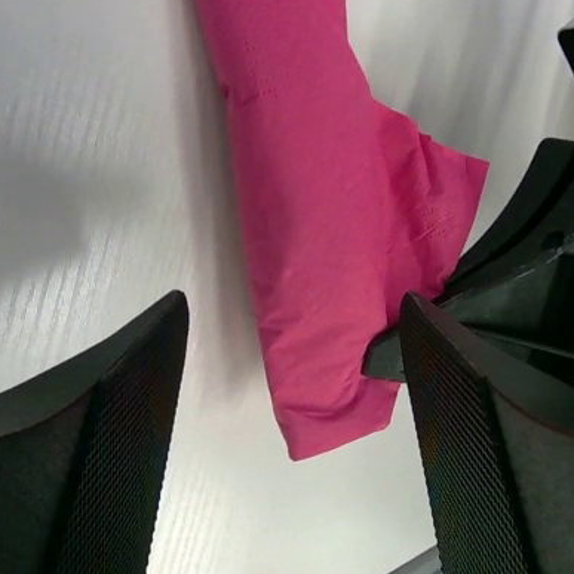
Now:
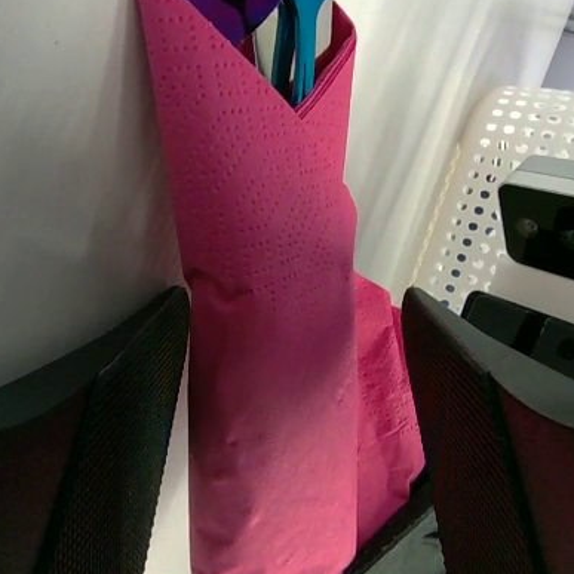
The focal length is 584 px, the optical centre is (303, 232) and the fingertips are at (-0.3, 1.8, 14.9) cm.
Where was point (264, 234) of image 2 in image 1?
[265, 53]
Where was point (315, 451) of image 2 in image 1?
[331, 227]
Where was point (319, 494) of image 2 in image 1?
[340, 261]
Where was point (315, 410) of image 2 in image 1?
[325, 193]
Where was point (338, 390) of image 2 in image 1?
[347, 183]
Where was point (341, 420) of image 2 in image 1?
[354, 206]
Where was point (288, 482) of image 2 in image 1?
[309, 245]
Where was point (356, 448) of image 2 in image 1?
[388, 246]
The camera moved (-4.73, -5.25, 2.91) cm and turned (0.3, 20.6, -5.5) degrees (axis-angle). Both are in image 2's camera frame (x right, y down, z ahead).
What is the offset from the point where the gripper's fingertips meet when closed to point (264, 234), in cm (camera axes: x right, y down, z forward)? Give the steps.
Same point in image 1: (265, 53)
Lens distortion: small
Without the rotation = (265, 53) rotated by (-0.3, -20.6, 5.5) degrees = (59, 27)
Disparity in y = 27 - 234 = -207 px
Pixels from centre = 27 - 232 = -205 px
Depth = (focal length · move down - pixels from centre · move ahead) / disparity = (584 · (-5.25) - (-205) · 2.91) / (-207) = (-3066 - (-596.55)) / (-207) = -2469.45 / (-207) = 11.9 cm
Right of the camera = (x - centre x) · depth / focal length = (264 - 303) · 11.9 / 584 = -0.8 cm
Down from the camera = (y - centre y) · depth / focal length = (234 - 232) · 11.9 / 584 = 0.0 cm
Offset = (right, down, depth) - fingertips = (-0.8, 0.0, 11.9) - (-0.3, 1.8, 14.9) = (-0.5, -1.8, -3.0) cm
Between the fingers? no
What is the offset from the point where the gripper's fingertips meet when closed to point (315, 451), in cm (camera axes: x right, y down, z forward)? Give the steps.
Same point in image 1: (331, 227)
Lens distortion: small
Without the rotation = (331, 227) rotated by (-0.3, -20.6, 5.5) degrees = (115, 222)
Disparity in y = 222 - 451 = -229 px
Pixels from centre = 222 - 232 = -10 px
Depth = (focal length · move down - pixels from centre · move ahead) / disparity = (584 · (-5.25) - (-10) · 2.91) / (-229) = (-3066 - (-29.1)) / (-229) = -3036.9 / (-229) = 13.3 cm
Right of the camera = (x - centre x) · depth / focal length = (315 - 303) · 13.3 / 584 = 0.3 cm
Down from the camera = (y - centre y) · depth / focal length = (451 - 232) · 13.3 / 584 = 5.0 cm
Offset = (right, down, depth) - fingertips = (0.3, 5.0, 13.3) - (-0.3, 1.8, 14.9) = (0.6, 3.2, -1.6) cm
Between the fingers? maybe
